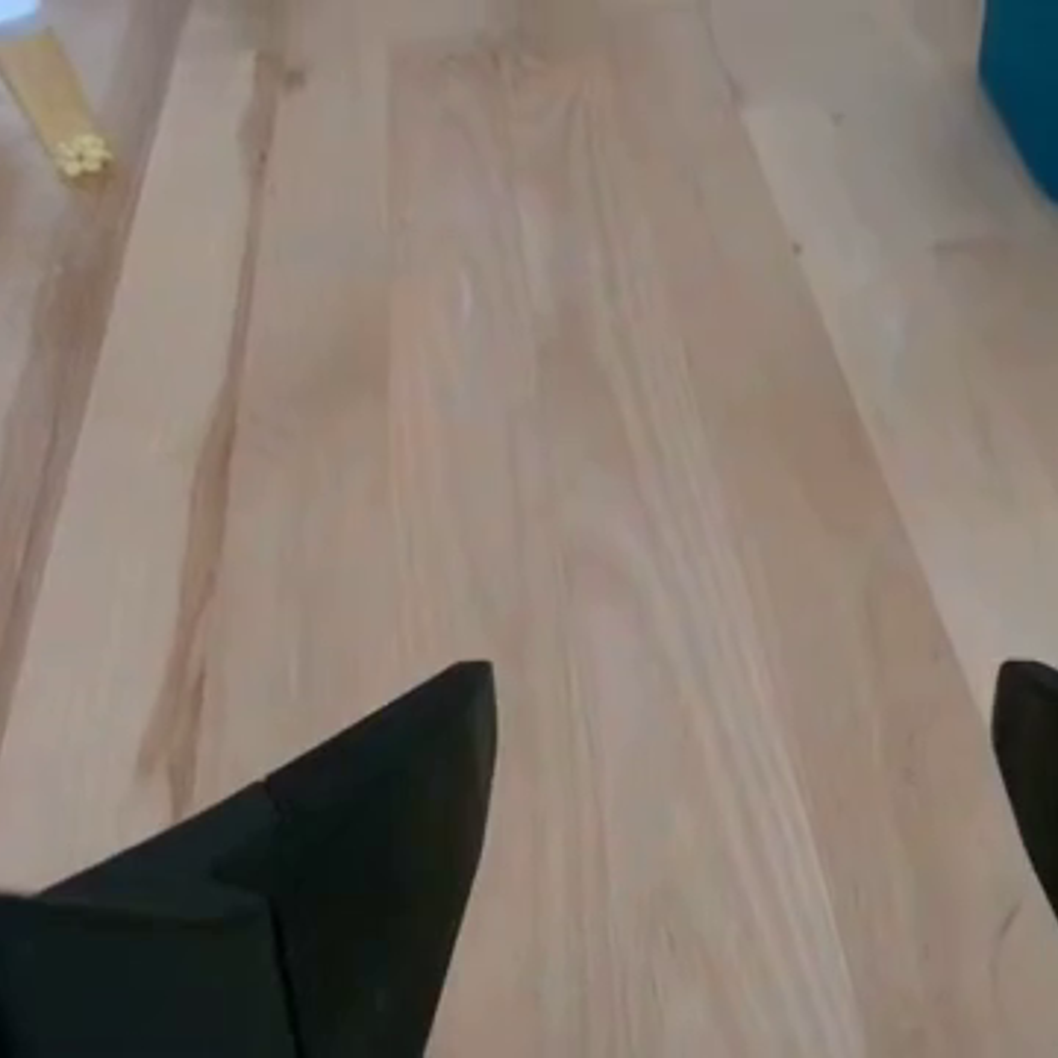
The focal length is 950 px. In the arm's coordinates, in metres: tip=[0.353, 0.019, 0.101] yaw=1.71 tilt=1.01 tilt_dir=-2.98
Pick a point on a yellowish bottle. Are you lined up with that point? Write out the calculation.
Yellowish bottle: at (22, 45)
Spot straight below the gripper: (721, 947)
Error right in the image ≈ -0.227 m
Error up in the image ≈ 0.276 m
Image right, in the arm's axes = (cos(yaw), sin(yaw)) = (cos(1.71), sin(1.71)) = (-0.139, 0.990)
Image up, in the arm's axes = (-sin(yaw), cos(yaw)) = (-0.990, -0.139)
Move = error right · image right + error up · image up = -0.227 · (-0.139, 0.990) + 0.276 · (-0.990, -0.139) = (-0.242, -0.263) m
Goal = tip + move = (0.353, 0.019) + (-0.242, -0.263) = (0.111, -0.244) m
Distance to move = √((-0.242)² + (-0.263)²) = 0.357 m
Lined up (within 0.02 m)? 0.357 ≥ 0.02, so no
